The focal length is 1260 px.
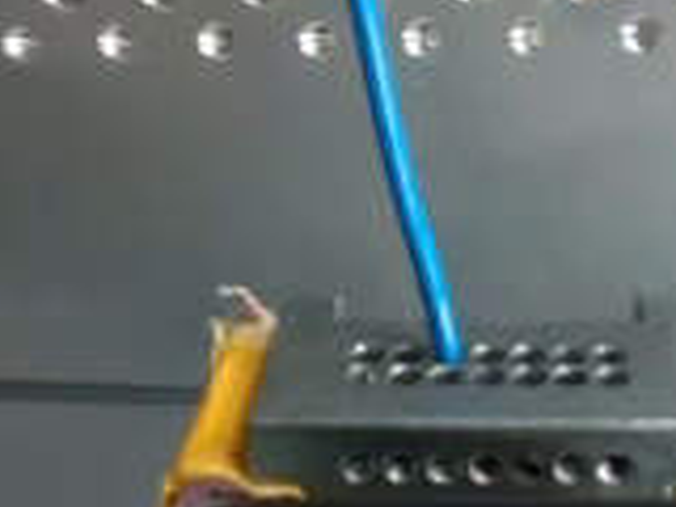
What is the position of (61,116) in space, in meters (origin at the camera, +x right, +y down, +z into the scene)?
(-0.054, -0.027, 0.257)

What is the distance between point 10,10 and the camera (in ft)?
0.841

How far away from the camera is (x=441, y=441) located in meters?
0.109

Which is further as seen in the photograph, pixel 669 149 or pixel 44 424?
pixel 44 424

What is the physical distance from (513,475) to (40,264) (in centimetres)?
17.3

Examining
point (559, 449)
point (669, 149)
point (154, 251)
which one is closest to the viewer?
point (559, 449)

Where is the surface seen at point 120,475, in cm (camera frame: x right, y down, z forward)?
(-4.5, 4.6, 26.8)

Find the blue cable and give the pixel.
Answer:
(382, 95)

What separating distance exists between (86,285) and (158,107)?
40 mm

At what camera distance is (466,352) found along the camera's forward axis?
0.386 ft

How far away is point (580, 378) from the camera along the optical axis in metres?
0.114

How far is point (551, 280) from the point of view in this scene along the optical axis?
9.18 inches

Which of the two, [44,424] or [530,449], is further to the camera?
[44,424]

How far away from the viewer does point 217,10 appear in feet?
0.799

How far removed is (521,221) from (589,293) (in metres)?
0.018

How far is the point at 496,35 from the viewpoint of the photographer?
0.749 feet

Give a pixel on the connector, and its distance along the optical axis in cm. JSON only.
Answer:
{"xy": [475, 365], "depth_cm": 11.6}

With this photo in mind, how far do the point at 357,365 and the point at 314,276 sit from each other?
0.130 metres

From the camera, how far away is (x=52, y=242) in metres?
0.263
